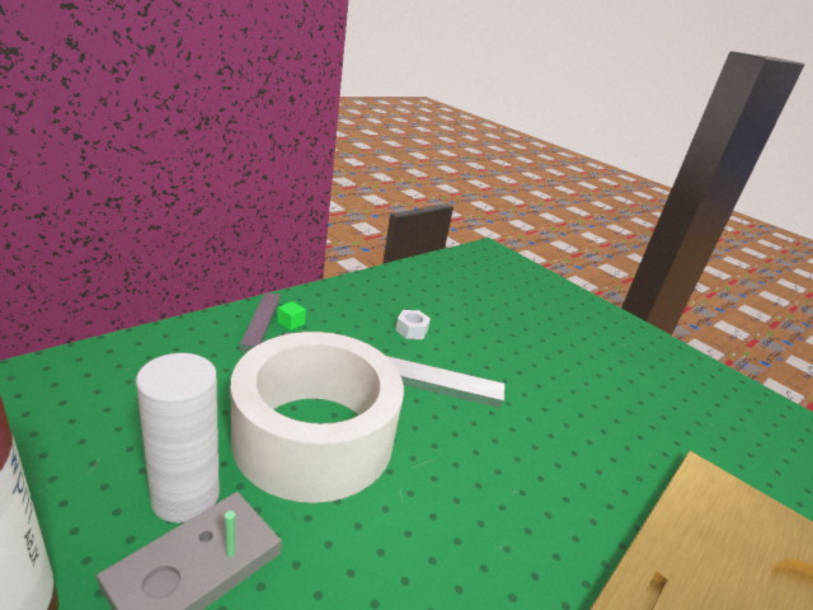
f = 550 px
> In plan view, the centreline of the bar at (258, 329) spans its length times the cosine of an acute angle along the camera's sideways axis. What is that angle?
89 degrees
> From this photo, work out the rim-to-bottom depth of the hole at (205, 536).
0.3 inches
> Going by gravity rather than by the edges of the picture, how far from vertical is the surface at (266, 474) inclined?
0 degrees
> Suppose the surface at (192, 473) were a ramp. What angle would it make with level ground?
90 degrees
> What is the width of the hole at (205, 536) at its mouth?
0.3 inches
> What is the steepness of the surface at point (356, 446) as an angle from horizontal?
90 degrees
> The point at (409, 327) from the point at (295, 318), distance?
3.8 inches
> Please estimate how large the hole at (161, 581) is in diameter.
0.7 inches
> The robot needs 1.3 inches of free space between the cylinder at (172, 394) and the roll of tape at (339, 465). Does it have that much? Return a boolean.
false
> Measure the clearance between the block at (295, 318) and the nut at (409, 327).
3.1 inches
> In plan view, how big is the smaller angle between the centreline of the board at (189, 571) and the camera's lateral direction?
47 degrees
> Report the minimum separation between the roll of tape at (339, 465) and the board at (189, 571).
0.6 inches
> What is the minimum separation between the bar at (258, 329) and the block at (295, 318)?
0.2 inches
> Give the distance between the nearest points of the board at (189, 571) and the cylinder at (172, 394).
0.2 inches
